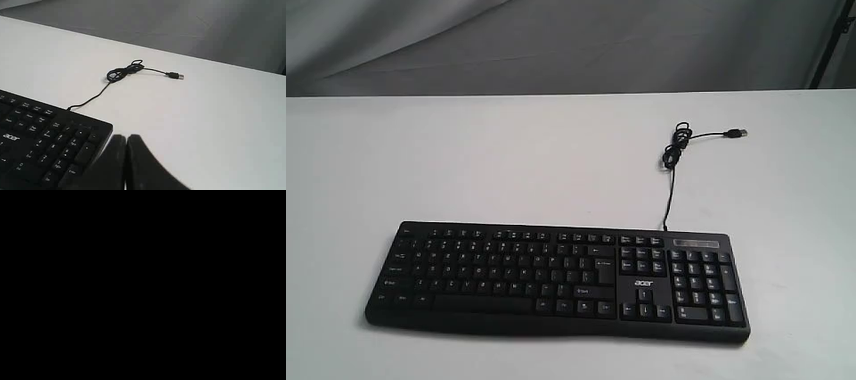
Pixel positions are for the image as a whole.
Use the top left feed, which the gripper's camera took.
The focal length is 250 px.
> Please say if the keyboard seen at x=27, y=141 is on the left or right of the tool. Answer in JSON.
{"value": "left"}
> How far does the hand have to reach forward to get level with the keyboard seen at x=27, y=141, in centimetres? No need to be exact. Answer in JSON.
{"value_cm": 18}
